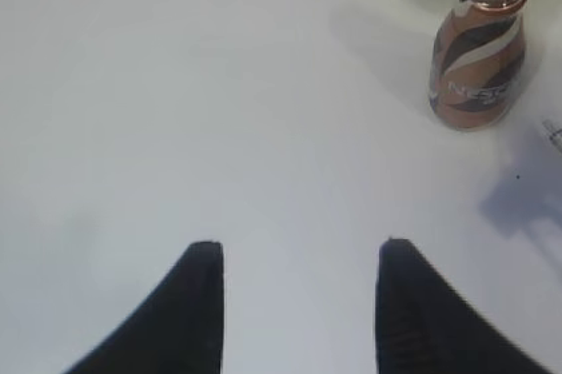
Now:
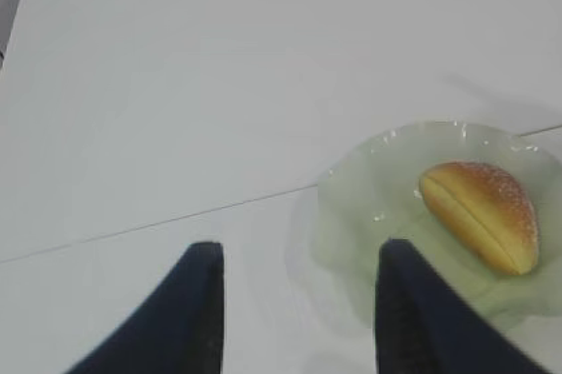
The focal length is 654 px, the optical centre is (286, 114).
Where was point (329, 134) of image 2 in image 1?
out of view
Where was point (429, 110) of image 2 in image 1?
out of view
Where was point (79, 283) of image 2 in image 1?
out of view
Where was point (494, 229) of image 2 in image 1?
out of view
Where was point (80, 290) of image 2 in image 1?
out of view
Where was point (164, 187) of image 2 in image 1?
out of view
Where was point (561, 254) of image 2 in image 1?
out of view
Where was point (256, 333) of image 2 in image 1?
out of view
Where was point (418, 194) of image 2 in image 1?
out of view
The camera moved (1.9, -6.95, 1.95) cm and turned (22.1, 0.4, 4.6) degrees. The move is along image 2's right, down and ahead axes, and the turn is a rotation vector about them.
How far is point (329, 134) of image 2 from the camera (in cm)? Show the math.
In image 1: out of view, so can't triangulate
Depth by eye ≈ 68.8 cm
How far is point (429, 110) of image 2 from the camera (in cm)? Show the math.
In image 1: out of view, so can't triangulate
Depth by eye ≈ 68.6 cm
